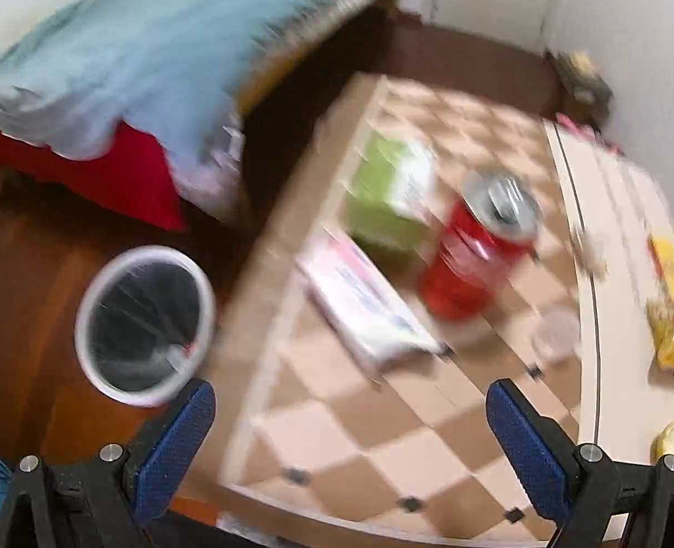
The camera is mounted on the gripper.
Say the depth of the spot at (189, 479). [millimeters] 208 mm
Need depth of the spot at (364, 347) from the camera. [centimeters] 22.3 cm
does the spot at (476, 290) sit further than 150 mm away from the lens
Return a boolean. true
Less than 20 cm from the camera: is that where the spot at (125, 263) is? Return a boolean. false
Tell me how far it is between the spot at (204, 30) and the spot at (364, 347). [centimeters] 53.1 cm
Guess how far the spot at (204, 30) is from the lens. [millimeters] 408 mm
